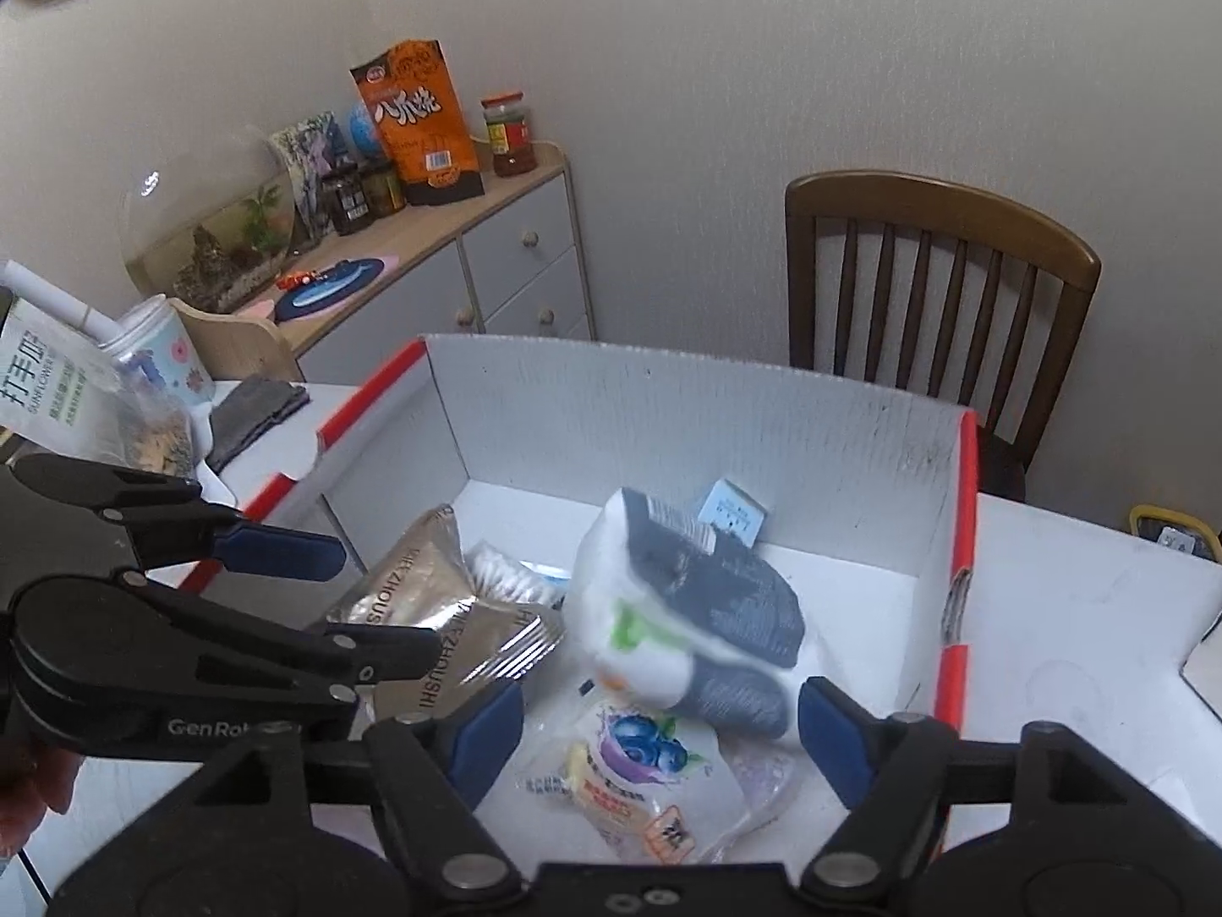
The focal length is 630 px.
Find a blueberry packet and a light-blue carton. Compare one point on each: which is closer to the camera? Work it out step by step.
Blueberry packet: at (635, 760), depth ≈ 20.7 cm
Light-blue carton: at (733, 510), depth ≈ 30.5 cm
Depths: 20.7 < 30.5
Closer to the camera: blueberry packet
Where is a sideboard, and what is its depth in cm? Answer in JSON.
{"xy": [506, 244], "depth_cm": 79.5}
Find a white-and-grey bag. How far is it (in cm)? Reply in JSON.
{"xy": [701, 606], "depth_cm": 23.2}
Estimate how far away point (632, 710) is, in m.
0.23
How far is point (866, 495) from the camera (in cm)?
28.1
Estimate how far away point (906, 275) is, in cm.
83.6
